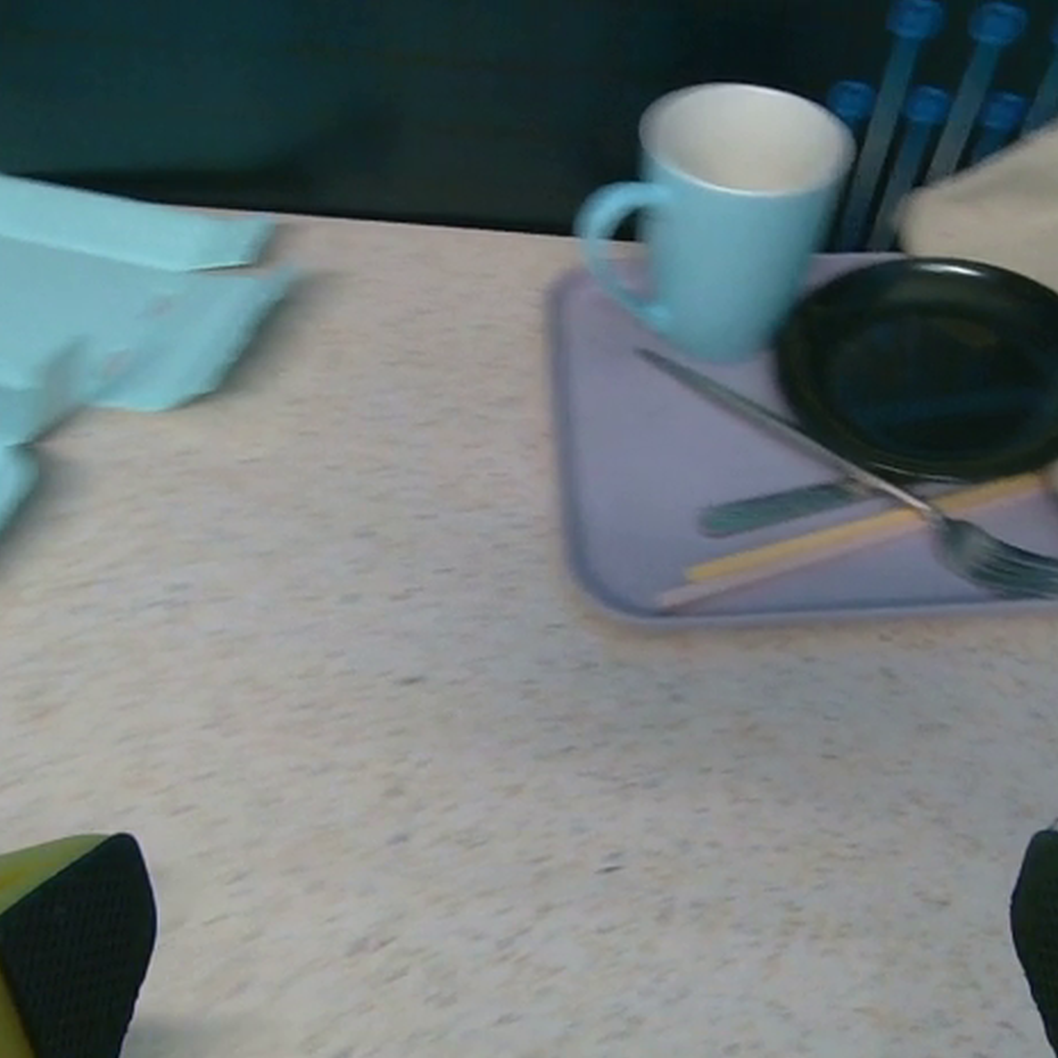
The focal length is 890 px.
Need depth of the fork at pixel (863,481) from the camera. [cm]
The fork at pixel (863,481) is at a depth of 39.2 cm.

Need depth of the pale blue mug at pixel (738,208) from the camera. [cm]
The pale blue mug at pixel (738,208) is at a depth of 35.4 cm.

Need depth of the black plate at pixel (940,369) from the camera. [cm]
The black plate at pixel (940,369) is at a depth of 41.6 cm.

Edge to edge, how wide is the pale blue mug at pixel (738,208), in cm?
The width of the pale blue mug at pixel (738,208) is 8.8 cm.

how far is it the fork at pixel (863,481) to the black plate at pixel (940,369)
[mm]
Straight-line distance, the fork at pixel (863,481) to the black plate at pixel (940,369): 74 mm.

